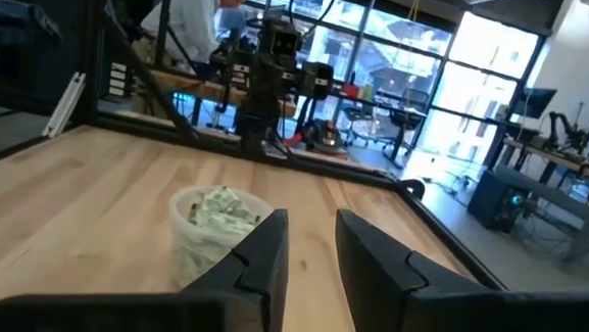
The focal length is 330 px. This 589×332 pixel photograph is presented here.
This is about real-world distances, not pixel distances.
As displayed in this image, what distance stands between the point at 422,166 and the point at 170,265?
4.47 m

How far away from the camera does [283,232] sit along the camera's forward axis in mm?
88

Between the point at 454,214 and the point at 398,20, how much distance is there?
2451mm

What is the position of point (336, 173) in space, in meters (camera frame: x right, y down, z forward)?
(0.099, 0.017, 0.795)

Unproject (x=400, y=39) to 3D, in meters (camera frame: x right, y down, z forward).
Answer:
(1.340, -1.598, 4.251)

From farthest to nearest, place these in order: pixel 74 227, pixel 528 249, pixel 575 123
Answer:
1. pixel 575 123
2. pixel 528 249
3. pixel 74 227

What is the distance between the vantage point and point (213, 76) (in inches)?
68.54

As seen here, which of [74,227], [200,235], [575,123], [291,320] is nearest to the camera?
[200,235]

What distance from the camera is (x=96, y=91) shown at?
0.69 metres

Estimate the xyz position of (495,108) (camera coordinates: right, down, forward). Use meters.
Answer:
(2.629, -0.746, 4.396)

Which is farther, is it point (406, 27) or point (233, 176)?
point (406, 27)

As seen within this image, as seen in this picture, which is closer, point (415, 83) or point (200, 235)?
point (200, 235)

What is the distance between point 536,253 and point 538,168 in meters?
1.12

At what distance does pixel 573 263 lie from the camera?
294.6cm

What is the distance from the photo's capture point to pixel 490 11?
4152 millimetres

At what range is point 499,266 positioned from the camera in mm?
2533

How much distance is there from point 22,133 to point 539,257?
11.747ft

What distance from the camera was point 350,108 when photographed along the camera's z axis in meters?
4.22

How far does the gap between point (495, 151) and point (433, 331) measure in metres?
4.38

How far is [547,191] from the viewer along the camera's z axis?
3.11 metres

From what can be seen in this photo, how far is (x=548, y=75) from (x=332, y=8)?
2721mm

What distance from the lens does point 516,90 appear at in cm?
429.0
